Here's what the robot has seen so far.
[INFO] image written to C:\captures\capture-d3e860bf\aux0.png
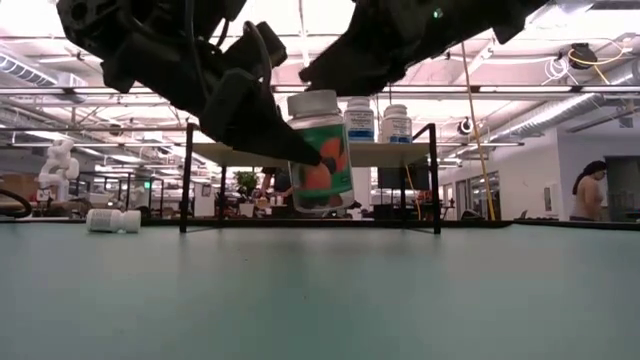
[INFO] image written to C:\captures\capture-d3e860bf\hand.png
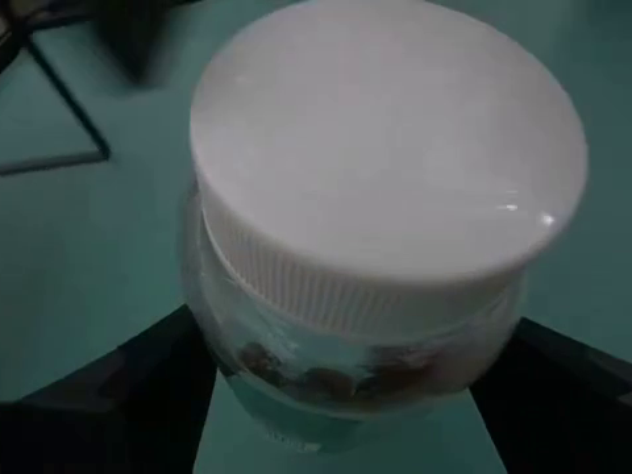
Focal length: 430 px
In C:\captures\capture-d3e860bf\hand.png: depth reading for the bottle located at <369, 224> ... 49 millimeters.
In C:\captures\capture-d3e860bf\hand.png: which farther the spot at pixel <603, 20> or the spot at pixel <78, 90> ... The spot at pixel <78, 90>.
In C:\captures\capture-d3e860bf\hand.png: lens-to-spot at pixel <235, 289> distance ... 64 millimeters.
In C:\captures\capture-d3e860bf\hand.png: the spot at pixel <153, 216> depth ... 266 millimeters.
